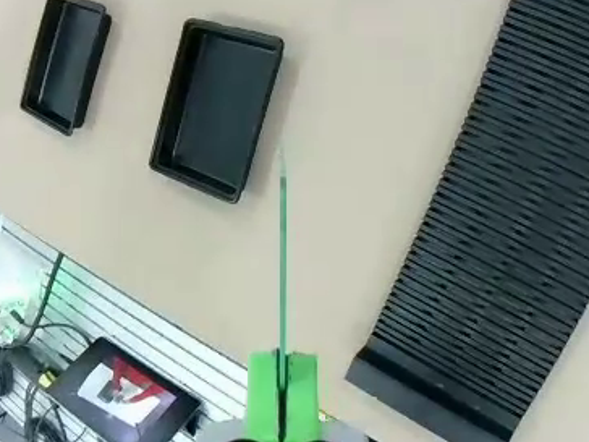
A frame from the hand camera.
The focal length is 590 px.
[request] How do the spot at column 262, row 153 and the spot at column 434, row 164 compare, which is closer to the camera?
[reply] The spot at column 434, row 164.
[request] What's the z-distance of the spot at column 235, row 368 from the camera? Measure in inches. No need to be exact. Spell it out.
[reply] Thirty-four inches.
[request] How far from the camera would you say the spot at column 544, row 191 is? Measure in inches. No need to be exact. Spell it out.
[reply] Twenty inches.
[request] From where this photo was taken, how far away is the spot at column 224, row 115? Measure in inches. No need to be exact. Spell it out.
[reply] Twenty-seven inches.
